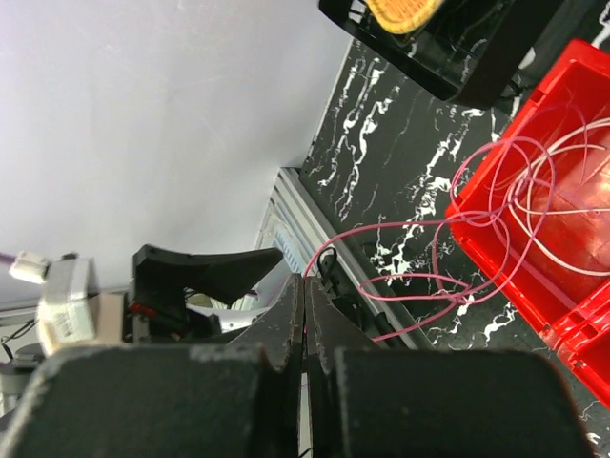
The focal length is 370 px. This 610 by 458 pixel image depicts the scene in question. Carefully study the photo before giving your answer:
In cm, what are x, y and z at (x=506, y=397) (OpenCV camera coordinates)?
(1.7, 1.4, 3.1)

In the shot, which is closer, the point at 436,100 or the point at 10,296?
the point at 436,100

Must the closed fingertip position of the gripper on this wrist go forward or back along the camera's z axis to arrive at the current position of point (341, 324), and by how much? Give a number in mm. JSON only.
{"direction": "back", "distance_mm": 57}

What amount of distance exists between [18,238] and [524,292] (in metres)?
0.684

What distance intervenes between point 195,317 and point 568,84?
32.8 cm

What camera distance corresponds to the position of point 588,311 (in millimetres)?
223

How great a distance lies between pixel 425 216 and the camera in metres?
0.422

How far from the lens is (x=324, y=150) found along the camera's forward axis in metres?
0.579

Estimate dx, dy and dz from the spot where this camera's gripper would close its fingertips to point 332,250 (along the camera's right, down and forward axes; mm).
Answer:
(37, 7, 420)

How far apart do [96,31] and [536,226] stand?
50.8 centimetres

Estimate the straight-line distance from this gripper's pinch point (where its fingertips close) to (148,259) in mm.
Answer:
197

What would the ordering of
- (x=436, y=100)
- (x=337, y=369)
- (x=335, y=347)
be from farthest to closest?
1. (x=436, y=100)
2. (x=335, y=347)
3. (x=337, y=369)

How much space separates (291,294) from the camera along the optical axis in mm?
117

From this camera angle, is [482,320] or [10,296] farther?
[10,296]

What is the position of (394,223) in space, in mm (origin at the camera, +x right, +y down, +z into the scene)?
(105, -12, 461)

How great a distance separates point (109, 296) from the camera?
270 millimetres

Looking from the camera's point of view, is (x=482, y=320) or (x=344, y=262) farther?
(x=344, y=262)

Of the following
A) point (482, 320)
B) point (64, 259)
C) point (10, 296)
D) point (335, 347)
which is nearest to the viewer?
point (335, 347)

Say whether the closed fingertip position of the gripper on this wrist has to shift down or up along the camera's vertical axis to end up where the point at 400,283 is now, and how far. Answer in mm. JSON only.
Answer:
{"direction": "down", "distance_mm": 43}

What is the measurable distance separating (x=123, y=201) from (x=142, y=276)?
0.361 meters

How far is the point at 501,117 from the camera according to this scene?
339 mm

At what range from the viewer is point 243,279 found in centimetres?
34.8

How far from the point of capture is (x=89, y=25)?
0.423 meters

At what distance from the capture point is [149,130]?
21.38 inches

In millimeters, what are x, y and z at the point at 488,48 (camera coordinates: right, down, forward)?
(132, -136, 272)

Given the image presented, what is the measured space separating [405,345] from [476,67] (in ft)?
1.074

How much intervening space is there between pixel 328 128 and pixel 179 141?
0.756ft
